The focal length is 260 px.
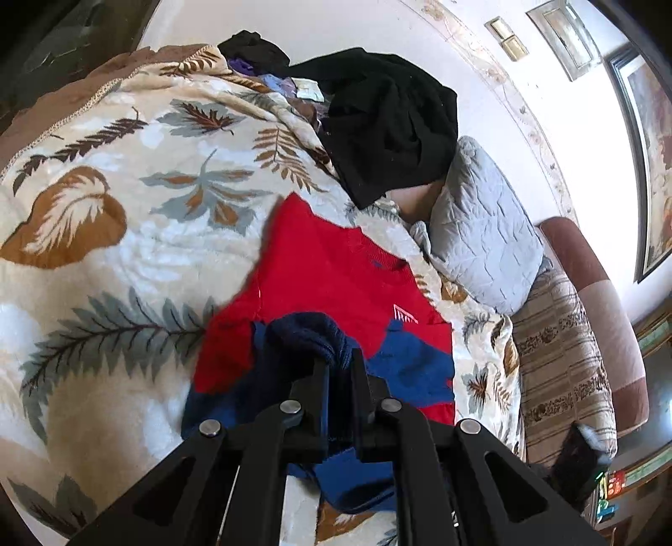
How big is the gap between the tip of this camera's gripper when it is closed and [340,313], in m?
0.153

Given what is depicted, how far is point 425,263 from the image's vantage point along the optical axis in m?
0.553

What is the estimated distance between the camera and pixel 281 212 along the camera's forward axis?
288 mm

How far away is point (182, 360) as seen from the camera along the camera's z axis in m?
0.170

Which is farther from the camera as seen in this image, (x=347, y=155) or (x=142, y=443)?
(x=347, y=155)

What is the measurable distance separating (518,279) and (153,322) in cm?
92.3

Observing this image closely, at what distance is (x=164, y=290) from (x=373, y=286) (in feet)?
0.909

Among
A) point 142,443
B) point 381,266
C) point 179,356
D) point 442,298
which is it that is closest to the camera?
point 142,443

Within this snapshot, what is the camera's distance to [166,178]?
227 millimetres

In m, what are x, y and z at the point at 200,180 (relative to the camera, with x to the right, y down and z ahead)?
(-0.160, -0.129, 0.256)

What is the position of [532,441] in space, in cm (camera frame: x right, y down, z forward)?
(65.1, 49.8, 54.7)

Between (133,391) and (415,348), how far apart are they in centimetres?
32.1

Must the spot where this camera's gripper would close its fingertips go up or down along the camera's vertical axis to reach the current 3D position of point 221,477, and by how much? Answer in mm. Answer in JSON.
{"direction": "down", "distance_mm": 18}

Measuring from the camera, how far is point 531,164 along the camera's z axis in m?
0.715

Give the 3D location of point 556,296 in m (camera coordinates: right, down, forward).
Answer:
(0.780, 0.024, 0.660)

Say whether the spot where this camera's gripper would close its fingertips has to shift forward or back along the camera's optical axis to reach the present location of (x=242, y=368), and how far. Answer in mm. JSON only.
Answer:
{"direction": "forward", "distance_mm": 56}

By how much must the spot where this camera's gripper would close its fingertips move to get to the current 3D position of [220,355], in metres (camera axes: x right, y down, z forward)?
(-0.089, 0.016, 0.052)

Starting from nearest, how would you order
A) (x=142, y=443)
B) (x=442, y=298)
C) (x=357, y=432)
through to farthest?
(x=357, y=432) → (x=142, y=443) → (x=442, y=298)

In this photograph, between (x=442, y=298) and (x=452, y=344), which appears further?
(x=442, y=298)

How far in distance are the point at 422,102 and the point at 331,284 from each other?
24.85 inches

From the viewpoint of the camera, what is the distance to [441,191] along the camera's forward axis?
565mm

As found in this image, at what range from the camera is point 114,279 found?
5.61 inches

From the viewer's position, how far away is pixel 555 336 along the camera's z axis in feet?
2.055

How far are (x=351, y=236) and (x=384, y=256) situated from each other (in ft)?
0.269

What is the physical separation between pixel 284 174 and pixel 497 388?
2.340 feet

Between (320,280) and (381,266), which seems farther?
(381,266)

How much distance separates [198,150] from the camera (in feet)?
0.895
